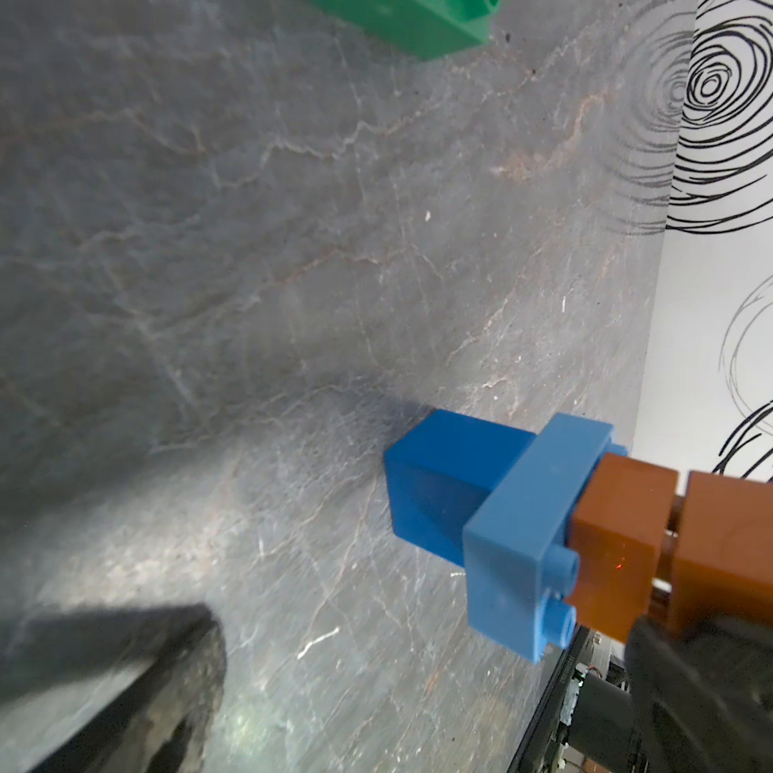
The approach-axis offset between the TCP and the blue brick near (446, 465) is 1.7 inches.
